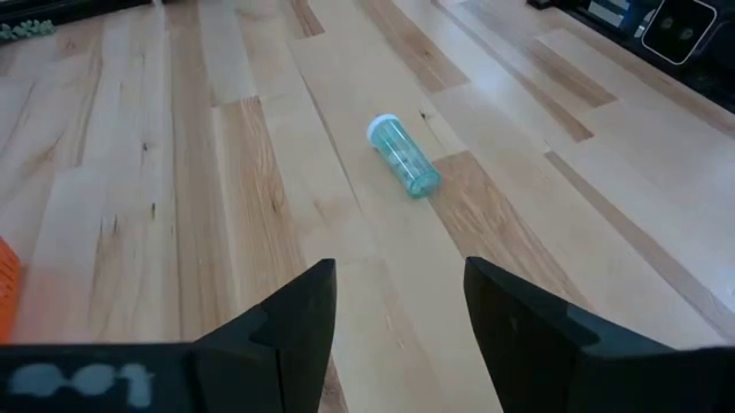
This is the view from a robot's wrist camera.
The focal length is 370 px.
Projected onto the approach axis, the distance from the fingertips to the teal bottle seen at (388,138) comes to one hundred sixty-one millimetres.
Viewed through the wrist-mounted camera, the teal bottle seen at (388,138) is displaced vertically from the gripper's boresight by fifteen millimetres up.
